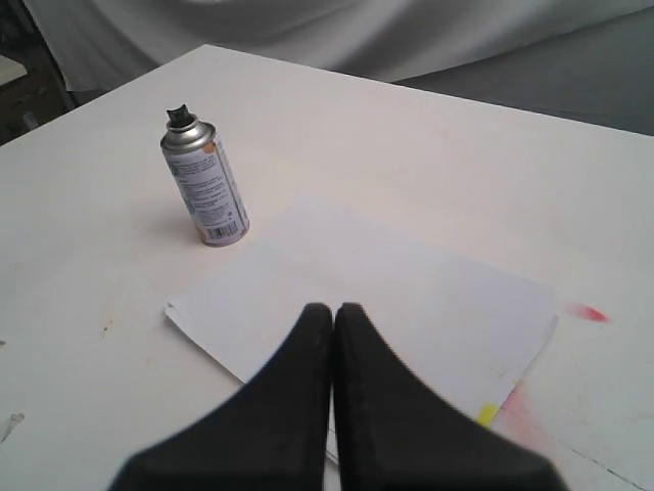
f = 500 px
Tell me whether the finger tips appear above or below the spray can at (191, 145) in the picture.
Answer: below
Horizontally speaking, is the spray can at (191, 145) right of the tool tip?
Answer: no
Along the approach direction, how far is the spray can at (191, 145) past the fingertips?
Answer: 39.1 cm
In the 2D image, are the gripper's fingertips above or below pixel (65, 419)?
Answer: above
